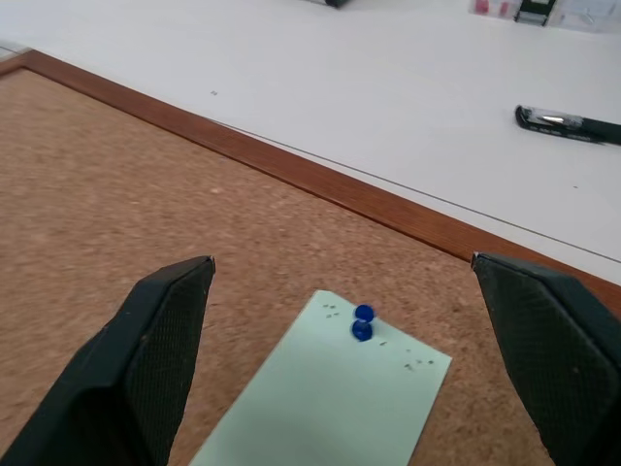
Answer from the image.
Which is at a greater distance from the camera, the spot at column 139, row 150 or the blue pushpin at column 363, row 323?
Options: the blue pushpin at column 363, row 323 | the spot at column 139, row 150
the spot at column 139, row 150
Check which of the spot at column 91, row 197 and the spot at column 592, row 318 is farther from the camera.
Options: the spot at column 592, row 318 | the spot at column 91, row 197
the spot at column 91, row 197
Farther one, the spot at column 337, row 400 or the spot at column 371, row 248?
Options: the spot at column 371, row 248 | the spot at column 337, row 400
the spot at column 371, row 248
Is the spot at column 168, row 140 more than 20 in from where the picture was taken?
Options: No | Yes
No
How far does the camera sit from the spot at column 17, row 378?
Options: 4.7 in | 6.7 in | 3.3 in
4.7 in
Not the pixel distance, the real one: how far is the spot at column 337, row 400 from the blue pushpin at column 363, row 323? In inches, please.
1.0 in
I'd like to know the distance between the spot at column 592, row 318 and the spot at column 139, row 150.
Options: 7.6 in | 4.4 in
7.6 in
